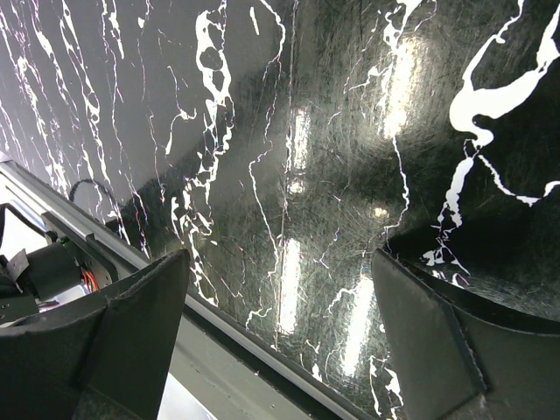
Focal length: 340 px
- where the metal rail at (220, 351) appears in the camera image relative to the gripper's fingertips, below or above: below
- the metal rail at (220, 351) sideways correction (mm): left: 53
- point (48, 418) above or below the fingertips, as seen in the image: below
